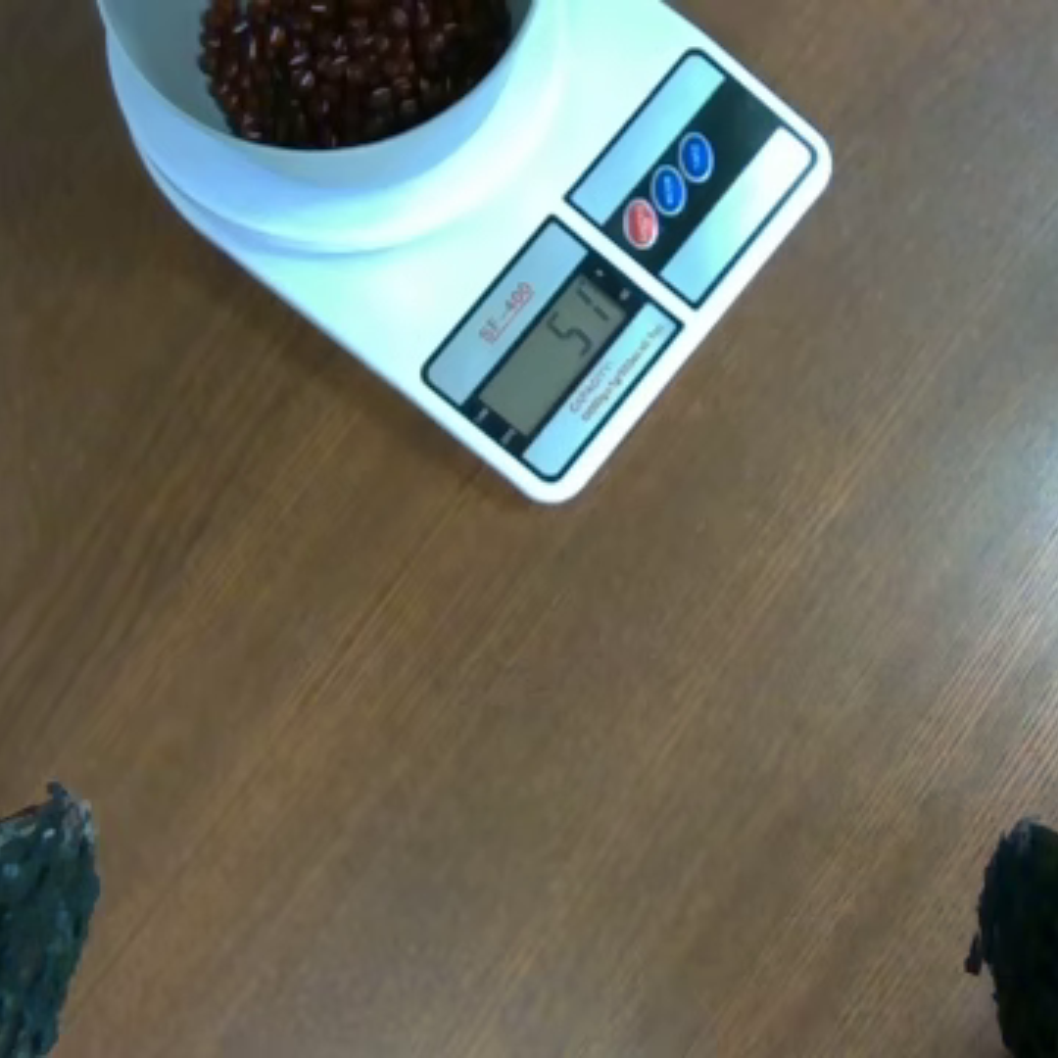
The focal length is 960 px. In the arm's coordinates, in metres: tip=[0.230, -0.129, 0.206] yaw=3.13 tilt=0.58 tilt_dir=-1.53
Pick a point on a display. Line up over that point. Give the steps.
Display: pixel (574, 333)
Where the gripper would land: (573, 714)
Error right in the picture ≈ 0.000 m
Error up in the picture ≈ 0.120 m
Picture right, in the arm's axes = (cos(yaw), sin(yaw)) = (cos(3.13), sin(3.13)) = (-1.000, 0.012)
Picture up, in the arm's axes = (-sin(yaw), cos(yaw)) = (-0.012, -1.000)
Move = error right × picture right + error up × picture up = 0.000 × (-1.000, 0.012) + 0.120 × (-0.012, -1.000) = (-0.001, -0.120) m
New position = tip + move = (0.230, -0.129) + (-0.001, -0.120) = (0.229, -0.249) m
Length of the move = √((-0.001)² + (-0.120)²) = 0.120 m
Lined up before moving (within 0.02 m)? 0.120 ≥ 0.02, so no
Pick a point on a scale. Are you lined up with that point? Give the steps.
Scale: pixel (524, 268)
Where the gripper would land: (573, 714)
Error right in the picture ≈ -0.017 m
Error up in the picture ≈ 0.140 m
Picture right, in the arm's axes = (cos(yaw), sin(yaw)) = (cos(3.13), sin(3.13)) = (-1.000, 0.012)
Picture up, in the arm's axes = (-sin(yaw), cos(yaw)) = (-0.012, -1.000)
Move = error right × picture right + error up × picture up = -0.017 × (-1.000, 0.012) + 0.140 × (-0.012, -1.000) = (0.015, -0.140) m
New position = tip + move = (0.230, -0.129) + (0.015, -0.140) = (0.245, -0.269) m
Length of the move = √(0.015² + (-0.140)²) = 0.141 m
Lined up (within 0.02 m)? 0.141 ≥ 0.02, so no
